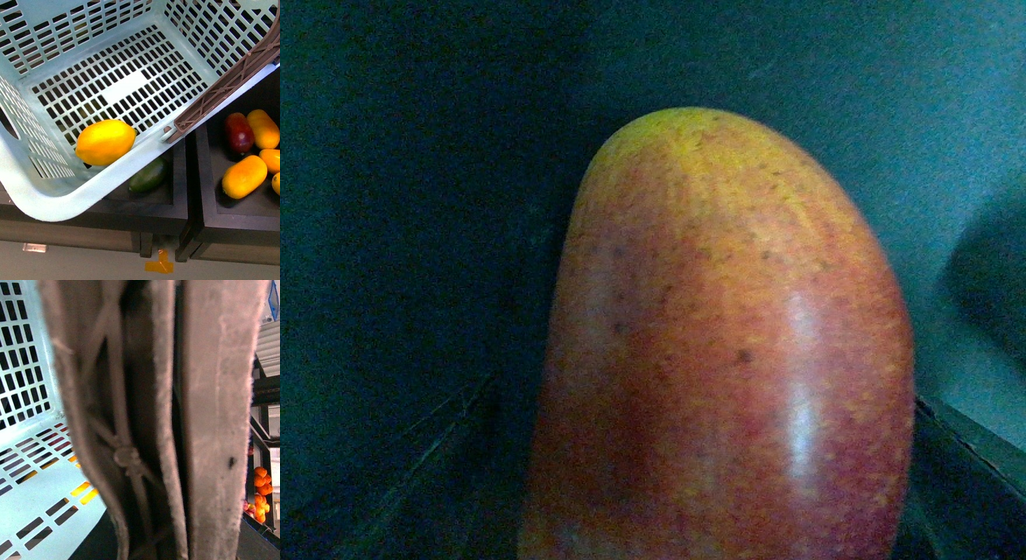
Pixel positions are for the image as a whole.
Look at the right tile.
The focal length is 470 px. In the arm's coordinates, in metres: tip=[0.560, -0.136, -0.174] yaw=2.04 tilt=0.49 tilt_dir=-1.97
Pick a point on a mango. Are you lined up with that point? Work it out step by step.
Mango: pixel (723, 351)
Going straight down, the gripper lands at: (689, 390)
Offset right in the image ≈ 0.014 m
Offset up in the image ≈ 0.020 m
Image right, in the arm's axes = (cos(yaw), sin(yaw)) = (cos(2.04), sin(2.04)) = (-0.452, 0.892)
Image up, in the arm's axes = (-sin(yaw), cos(yaw)) = (-0.892, -0.452)
Move = offset right · image right + offset up · image up = 0.014 · (-0.452, 0.892) + 0.020 · (-0.892, -0.452) = (-0.024, 0.003) m
New position = tip + move = (0.560, -0.136) + (-0.024, 0.003) = (0.536, -0.133) m
Distance to move = √((-0.024)² + 0.003²) = 0.024 m
Lined up (within 0.02 m)? 0.024 ≥ 0.02, so no
